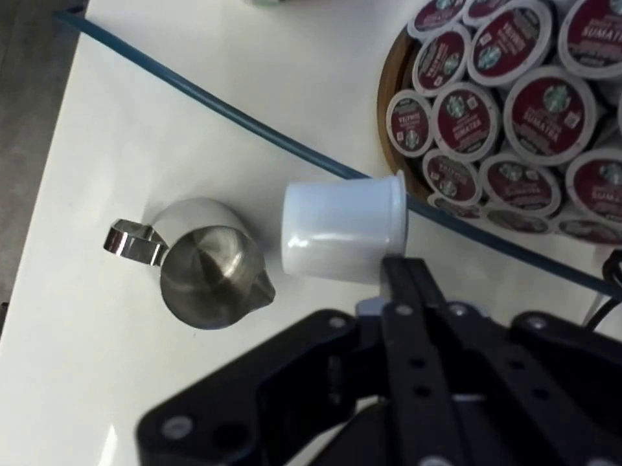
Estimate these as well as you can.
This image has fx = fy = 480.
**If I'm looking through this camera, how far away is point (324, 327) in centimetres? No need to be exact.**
around 12 centimeters

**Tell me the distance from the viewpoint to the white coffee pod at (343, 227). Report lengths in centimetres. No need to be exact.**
around 17 centimeters

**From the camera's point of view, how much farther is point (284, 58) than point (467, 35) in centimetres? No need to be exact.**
around 6 centimeters

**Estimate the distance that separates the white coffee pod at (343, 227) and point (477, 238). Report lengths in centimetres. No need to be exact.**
around 16 centimeters

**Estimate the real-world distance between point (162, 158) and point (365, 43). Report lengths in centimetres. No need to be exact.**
around 19 centimeters

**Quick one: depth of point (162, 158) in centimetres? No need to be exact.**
around 35 centimeters

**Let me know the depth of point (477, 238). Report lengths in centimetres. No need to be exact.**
around 30 centimeters

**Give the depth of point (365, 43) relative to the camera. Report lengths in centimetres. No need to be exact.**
around 39 centimeters

